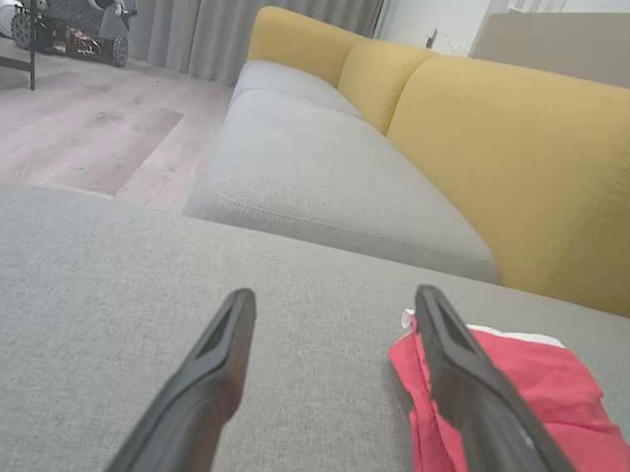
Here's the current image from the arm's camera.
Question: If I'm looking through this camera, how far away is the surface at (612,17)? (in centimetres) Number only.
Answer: 108

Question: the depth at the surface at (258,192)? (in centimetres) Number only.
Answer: 65

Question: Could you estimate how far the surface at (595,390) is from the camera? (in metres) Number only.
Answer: 0.26

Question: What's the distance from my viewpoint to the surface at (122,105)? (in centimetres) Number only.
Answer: 211

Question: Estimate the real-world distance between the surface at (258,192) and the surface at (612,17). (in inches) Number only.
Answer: 44

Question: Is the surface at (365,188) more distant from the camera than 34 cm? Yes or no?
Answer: Yes

